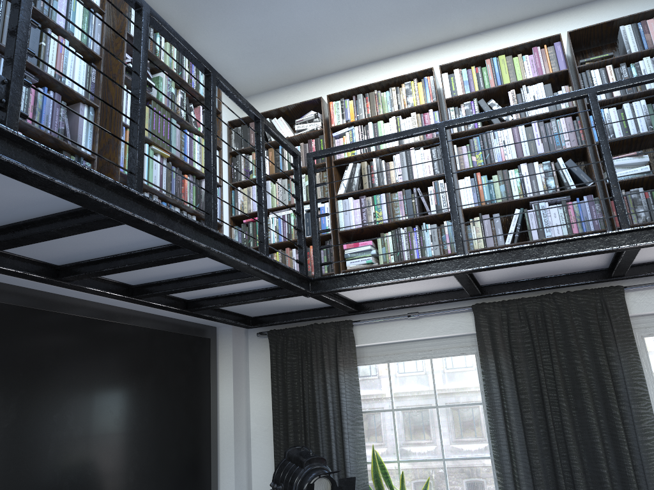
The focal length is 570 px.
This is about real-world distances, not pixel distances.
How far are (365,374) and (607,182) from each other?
214 centimetres

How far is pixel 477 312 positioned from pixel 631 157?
4.57 feet

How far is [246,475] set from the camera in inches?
161

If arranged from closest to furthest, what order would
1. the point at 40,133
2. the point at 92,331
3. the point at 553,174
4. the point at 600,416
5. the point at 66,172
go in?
1. the point at 66,172
2. the point at 40,133
3. the point at 92,331
4. the point at 600,416
5. the point at 553,174

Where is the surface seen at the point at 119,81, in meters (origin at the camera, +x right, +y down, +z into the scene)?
(-1.13, -0.76, 3.07)

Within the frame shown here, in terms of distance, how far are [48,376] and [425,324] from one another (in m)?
2.41

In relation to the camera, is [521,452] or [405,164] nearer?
[521,452]

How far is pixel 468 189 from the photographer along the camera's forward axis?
12.8 ft

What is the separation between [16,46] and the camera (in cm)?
159

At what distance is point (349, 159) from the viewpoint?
14.1ft

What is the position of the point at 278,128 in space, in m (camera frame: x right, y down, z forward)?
(-0.40, -0.76, 4.61)

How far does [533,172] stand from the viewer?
3792mm

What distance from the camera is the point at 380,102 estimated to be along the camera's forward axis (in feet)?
14.3

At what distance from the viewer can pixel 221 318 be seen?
13.1 ft

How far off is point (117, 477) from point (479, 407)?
2.33 metres

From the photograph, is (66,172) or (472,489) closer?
(66,172)

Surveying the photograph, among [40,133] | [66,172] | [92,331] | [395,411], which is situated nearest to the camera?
[66,172]

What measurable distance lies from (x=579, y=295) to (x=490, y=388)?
2.72 ft

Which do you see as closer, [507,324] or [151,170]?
[151,170]

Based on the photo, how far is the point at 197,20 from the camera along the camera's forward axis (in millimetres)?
4123

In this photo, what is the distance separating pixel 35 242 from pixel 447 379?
9.48 ft

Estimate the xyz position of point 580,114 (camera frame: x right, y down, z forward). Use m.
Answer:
(1.81, -0.77, 4.04)

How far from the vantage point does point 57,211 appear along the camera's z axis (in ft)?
6.68
